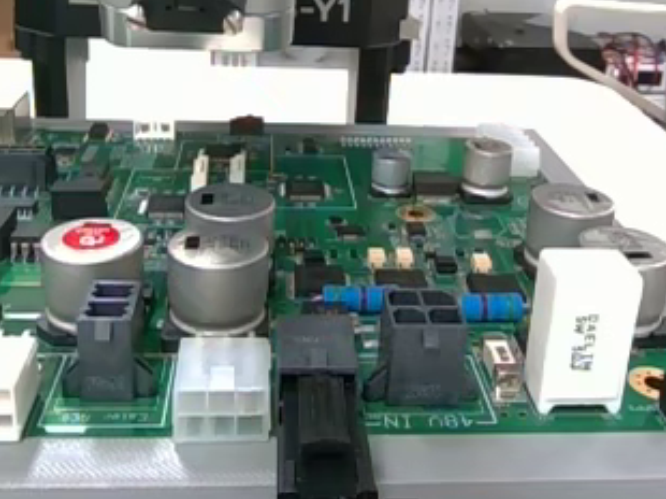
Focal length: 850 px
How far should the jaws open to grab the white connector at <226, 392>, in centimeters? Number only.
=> 1.5
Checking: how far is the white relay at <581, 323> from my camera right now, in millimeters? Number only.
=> 145
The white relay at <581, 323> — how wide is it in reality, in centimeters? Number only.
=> 1.8
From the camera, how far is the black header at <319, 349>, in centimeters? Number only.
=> 14.1
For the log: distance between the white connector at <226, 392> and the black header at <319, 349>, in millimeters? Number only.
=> 17
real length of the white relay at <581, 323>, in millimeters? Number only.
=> 29
